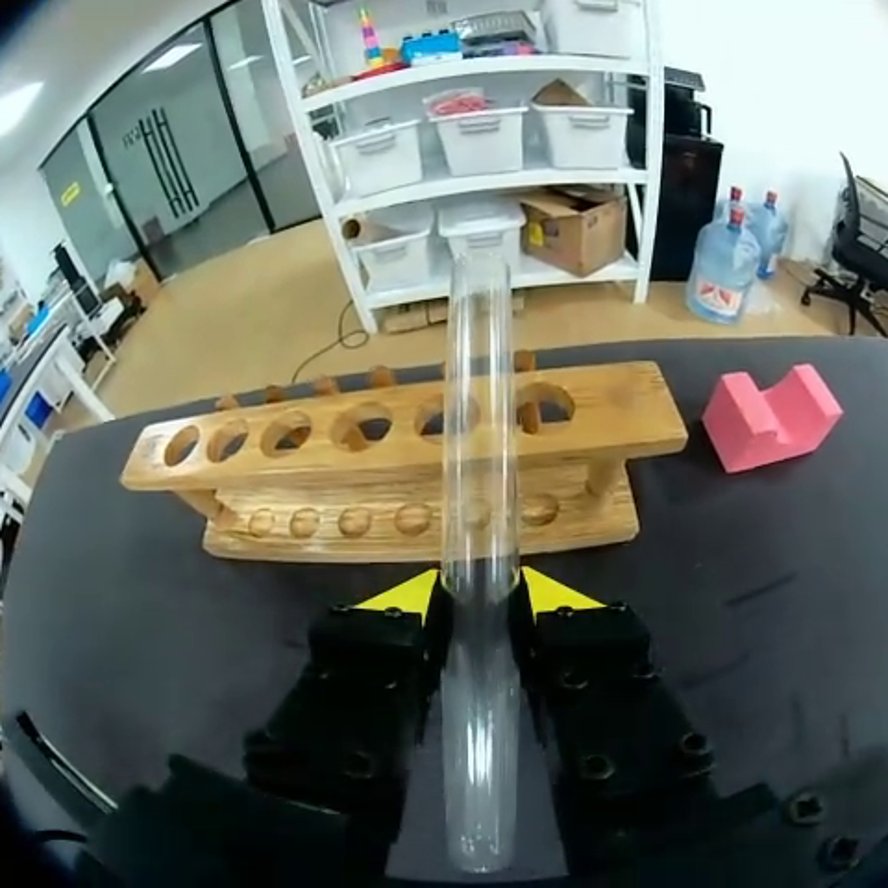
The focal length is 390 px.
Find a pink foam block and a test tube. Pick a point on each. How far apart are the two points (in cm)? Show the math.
Pink foam block: at (790, 417), depth ~ 18.5 cm
Test tube: at (478, 689), depth ~ 8.3 cm
Difference across the image ~ 19.6 cm
Depth difference = 18.5 - 8.3 = 10.2 cm
Distance = sqrt(difference across the image**2 + depth difference**2) = sqrt(19.6**2 + 10.2**2) = 22.1 cm
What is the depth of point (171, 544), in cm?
19.1
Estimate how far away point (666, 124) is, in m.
1.10
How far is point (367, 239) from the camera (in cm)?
125.5
